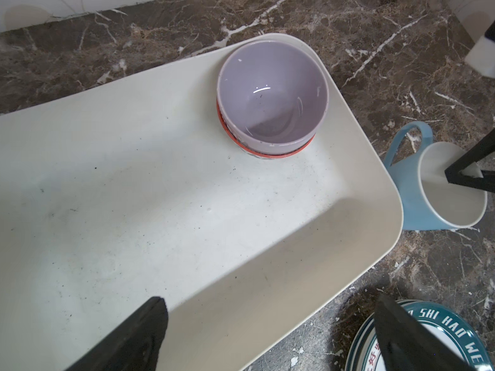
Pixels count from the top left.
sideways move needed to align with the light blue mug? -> 0.201 metres to the right
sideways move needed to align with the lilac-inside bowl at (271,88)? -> 0.006 metres to the right
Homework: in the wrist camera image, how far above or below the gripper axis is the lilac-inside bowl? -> 0.074 metres up
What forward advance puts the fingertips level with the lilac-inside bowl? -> 0.219 metres
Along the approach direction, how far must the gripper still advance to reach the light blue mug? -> 0.126 metres
